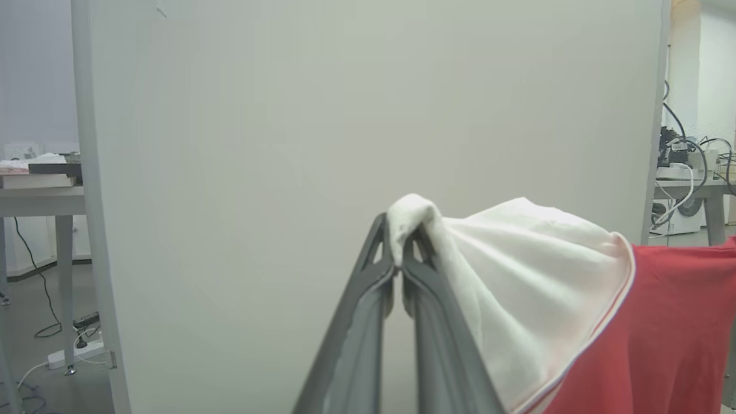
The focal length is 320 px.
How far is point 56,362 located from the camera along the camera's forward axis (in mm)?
1291

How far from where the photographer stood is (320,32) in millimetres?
569

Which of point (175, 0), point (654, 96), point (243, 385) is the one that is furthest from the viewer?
point (654, 96)

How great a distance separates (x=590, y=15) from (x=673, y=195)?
0.789m

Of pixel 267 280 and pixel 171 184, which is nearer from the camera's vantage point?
pixel 171 184

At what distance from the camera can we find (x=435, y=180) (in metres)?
0.647

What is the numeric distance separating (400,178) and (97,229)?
55.2cm

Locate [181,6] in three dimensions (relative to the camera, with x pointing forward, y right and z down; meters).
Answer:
(0.528, -0.313, -0.338)

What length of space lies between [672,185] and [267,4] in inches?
53.25

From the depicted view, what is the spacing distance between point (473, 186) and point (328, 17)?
0.432 metres

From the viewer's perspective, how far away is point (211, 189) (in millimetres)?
581

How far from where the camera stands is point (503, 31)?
628mm

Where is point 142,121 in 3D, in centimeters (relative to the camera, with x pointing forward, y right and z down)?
(54.5, -38.3, -14.6)

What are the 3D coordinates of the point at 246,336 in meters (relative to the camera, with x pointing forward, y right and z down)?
(0.633, -0.237, 0.253)

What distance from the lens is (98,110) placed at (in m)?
0.533

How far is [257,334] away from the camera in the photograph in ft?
2.086

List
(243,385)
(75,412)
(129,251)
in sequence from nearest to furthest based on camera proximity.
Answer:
(129,251), (243,385), (75,412)

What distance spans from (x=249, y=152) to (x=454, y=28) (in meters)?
0.462

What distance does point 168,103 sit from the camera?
0.547 metres

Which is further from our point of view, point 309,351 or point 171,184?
point 309,351

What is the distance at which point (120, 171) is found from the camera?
55.2 centimetres

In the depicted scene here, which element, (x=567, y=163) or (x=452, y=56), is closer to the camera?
(x=452, y=56)

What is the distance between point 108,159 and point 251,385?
1.630ft
